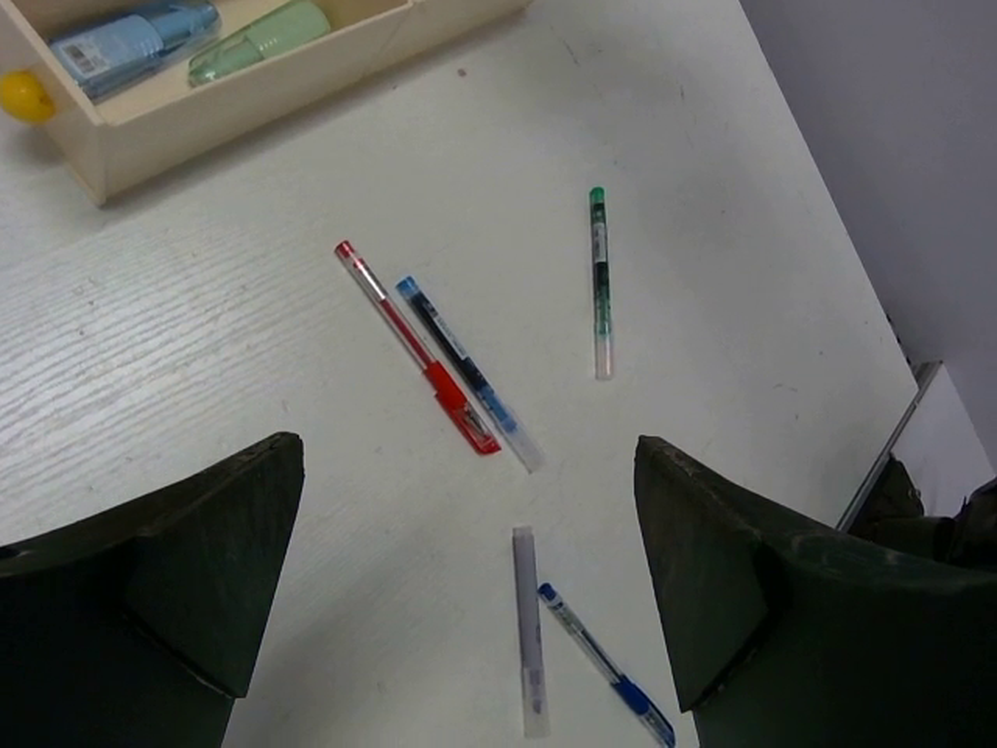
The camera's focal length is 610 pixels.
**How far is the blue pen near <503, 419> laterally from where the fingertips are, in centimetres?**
1.5 centimetres to the right to line up with the blue pen near <503, 419>.

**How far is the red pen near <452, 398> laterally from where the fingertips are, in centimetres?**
1.5 centimetres to the left to line up with the red pen near <452, 398>.

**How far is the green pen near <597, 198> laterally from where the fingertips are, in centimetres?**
8.4 centimetres to the right to line up with the green pen near <597, 198>.

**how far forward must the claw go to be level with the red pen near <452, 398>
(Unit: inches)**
The red pen near <452, 398>: 5.3 inches.

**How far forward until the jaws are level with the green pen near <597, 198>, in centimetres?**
Approx. 30.5 centimetres.

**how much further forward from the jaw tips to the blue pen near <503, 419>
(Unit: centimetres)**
Approx. 13.6 centimetres.

